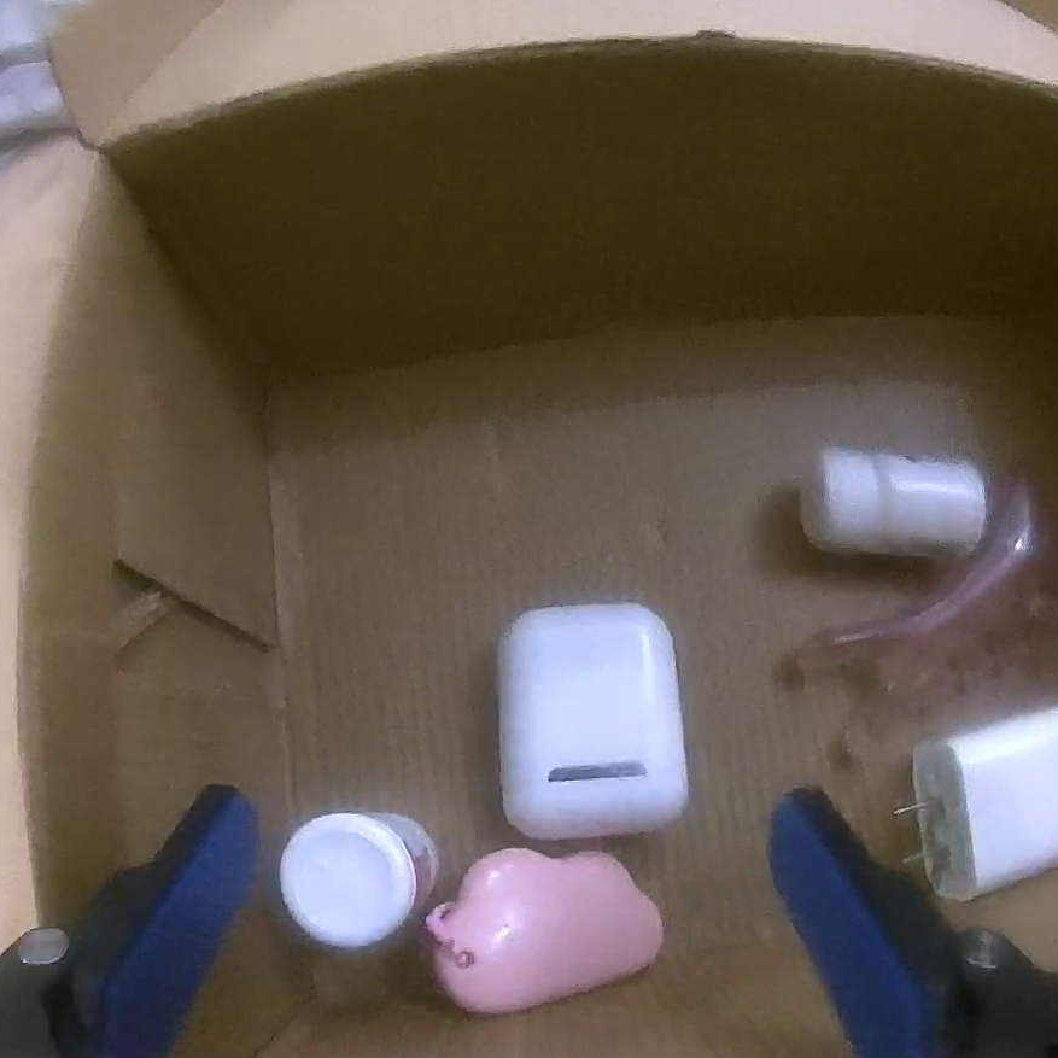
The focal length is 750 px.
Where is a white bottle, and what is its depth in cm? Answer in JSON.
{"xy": [892, 500], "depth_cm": 16.9}
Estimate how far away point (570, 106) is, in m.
0.125
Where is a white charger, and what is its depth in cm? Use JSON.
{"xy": [1006, 801], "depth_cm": 14.5}
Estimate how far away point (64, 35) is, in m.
0.099
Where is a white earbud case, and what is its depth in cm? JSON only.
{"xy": [590, 719], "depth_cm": 16.3}
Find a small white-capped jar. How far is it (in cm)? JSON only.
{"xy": [349, 880], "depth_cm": 13.1}
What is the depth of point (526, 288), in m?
0.184
